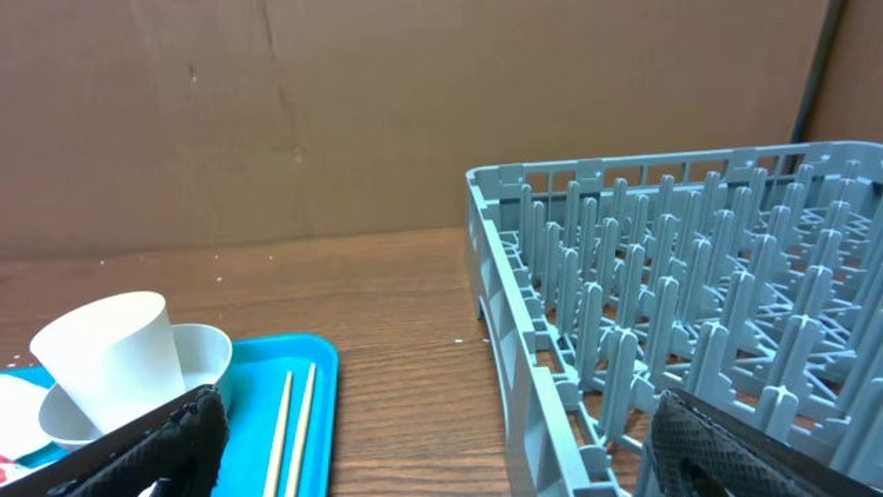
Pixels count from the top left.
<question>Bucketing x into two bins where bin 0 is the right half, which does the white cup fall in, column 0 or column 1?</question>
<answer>column 1</answer>
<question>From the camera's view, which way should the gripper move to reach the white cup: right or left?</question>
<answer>left</answer>
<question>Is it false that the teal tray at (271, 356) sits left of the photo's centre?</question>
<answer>no</answer>
